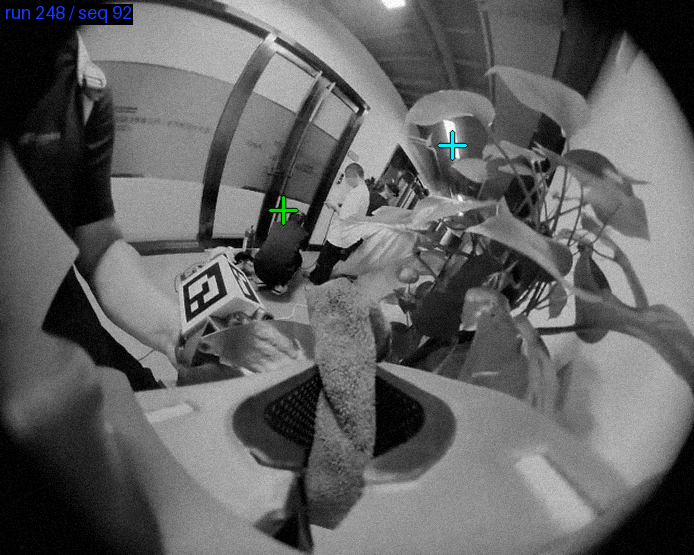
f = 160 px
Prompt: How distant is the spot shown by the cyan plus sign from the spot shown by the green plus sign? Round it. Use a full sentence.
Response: Measured point to point, the spot shown by the green plus sign and the spot shown by the cyan plus sign are 3.3 m apart.

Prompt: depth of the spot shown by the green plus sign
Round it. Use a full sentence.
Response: The range from the camera to the spot shown by the green plus sign is 2.1 m.

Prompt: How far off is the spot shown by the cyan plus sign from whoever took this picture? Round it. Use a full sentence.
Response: The camera sees the spot shown by the cyan plus sign at a depth of 2.3 m.

